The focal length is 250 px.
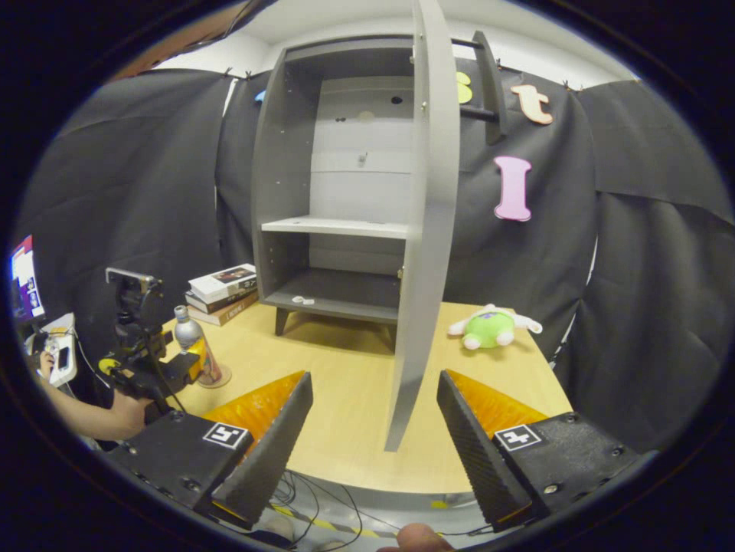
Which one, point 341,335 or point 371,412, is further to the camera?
point 341,335

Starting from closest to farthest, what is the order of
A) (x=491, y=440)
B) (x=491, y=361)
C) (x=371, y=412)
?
(x=491, y=440), (x=371, y=412), (x=491, y=361)

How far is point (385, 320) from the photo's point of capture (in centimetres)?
53.3

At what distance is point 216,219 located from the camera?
3.079 feet

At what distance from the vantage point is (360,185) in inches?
26.38

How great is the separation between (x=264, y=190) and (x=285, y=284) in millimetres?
298

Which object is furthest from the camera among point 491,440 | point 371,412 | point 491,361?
point 491,361

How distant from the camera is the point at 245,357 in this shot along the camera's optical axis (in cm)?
54.2

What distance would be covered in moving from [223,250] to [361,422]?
3.263ft

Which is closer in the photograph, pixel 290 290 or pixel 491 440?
pixel 491 440

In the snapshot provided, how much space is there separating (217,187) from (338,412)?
108.8 centimetres

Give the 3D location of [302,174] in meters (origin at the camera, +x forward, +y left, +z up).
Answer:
(0.624, 0.187, 0.327)

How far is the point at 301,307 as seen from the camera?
1.852ft

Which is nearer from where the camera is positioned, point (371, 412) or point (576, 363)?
point (371, 412)

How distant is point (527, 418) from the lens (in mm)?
73

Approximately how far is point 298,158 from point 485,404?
70.7 centimetres

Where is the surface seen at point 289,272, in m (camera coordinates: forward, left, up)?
(0.665, 0.219, 0.012)

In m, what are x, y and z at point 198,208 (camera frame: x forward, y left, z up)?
(0.836, 0.727, 0.331)

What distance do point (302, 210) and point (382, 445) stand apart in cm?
68.0

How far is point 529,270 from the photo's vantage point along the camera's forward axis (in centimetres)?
78.5

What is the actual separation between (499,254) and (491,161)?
15.31 inches

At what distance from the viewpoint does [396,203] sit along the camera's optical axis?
2.189ft

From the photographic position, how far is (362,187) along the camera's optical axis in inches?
26.43
